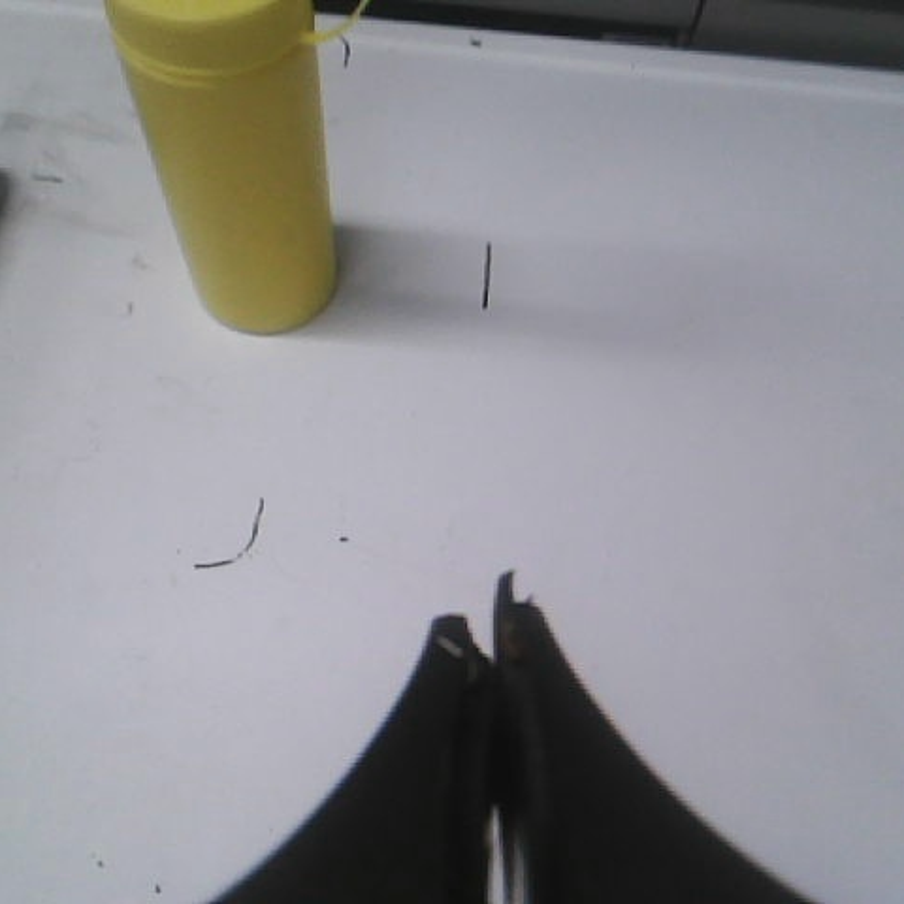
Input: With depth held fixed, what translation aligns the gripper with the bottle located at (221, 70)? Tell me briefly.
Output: Move the gripper 3.1 inches left and 2.9 inches up.
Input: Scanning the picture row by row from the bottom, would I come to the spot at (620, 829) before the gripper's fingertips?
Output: Yes.
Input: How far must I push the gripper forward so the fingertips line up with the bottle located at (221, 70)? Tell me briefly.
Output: 7.9 inches along the approach axis.
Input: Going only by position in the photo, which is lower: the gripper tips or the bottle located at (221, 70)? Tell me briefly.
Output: In the photo, the gripper tips appear lower than the bottle located at (221, 70).
